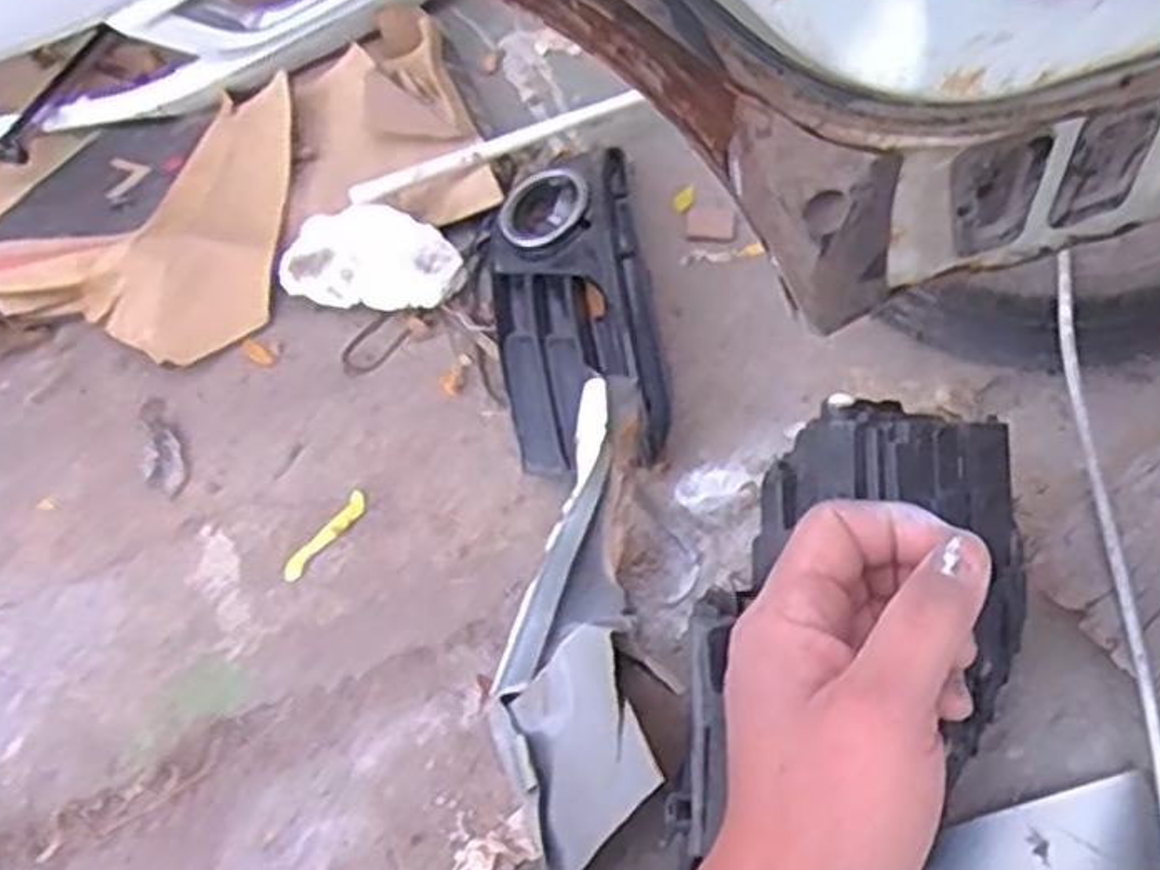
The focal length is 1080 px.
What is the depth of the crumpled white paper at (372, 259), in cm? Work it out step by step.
Edge pixels: (280, 260), (465, 273)
Real size ≈ 21.2 cm
Size in pixels = √((465 - 280)² + (273 - 260)²) = 185 px
Depth = focal length × real size / size in pixels = 1080 × 21.2 / 185 = 123.8 cm
